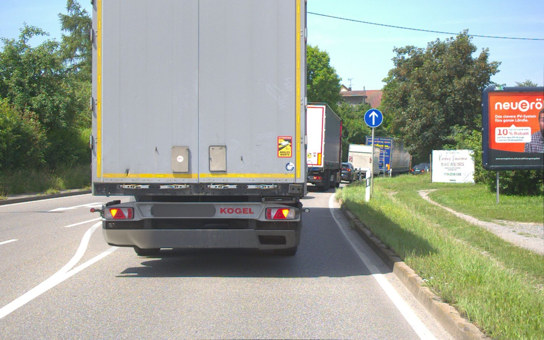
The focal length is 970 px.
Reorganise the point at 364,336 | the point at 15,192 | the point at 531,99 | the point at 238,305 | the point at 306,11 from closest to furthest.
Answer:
the point at 364,336 → the point at 238,305 → the point at 306,11 → the point at 15,192 → the point at 531,99

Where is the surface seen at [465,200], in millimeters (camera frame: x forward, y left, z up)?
(36535, -7366, -1271)

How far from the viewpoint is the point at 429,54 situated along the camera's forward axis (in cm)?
6494

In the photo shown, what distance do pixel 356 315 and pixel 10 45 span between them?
3319cm

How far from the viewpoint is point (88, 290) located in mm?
10724

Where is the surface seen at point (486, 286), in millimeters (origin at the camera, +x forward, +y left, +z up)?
(9682, -2155, -1191)

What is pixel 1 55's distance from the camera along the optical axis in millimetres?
37892

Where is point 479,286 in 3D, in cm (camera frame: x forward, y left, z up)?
(968, -209, -119)

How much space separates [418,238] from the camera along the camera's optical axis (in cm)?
1484

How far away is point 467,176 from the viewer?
170 feet

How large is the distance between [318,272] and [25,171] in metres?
23.2

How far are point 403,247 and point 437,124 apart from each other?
148 ft

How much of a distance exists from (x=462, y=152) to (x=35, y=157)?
25606 millimetres

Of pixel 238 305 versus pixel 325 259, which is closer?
pixel 238 305

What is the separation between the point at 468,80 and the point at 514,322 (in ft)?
158

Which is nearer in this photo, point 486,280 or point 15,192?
point 486,280

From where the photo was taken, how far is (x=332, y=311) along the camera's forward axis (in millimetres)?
9265

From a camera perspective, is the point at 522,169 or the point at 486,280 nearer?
the point at 486,280

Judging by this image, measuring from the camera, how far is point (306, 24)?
11.3 m

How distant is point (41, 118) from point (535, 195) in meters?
19.0

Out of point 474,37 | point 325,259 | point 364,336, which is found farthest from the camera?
point 474,37

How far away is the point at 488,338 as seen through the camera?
23.9ft

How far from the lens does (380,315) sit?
9.07 metres
